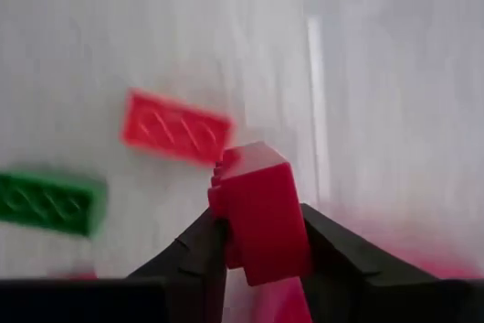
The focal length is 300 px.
Question: To slide the green block near (42, 199) horizontally in the image until it touches the red block near (170, 128), which way does the green block near (42, 199) move, right or left?
Answer: right

Question: To set a cup at the far left of the pair in the image, next to which object should it go, the green block near (42, 199) or the red block near (170, 128)?
Answer: the green block

Question: If objects in the photo were listed from top to bottom, which of the red block near (170, 128) or the green block near (42, 199) would come earlier?
Answer: the red block

Question: If the image is read out row by row starting from the top, is the green block near (42, 199) reached after the red block near (170, 128)?
Answer: yes

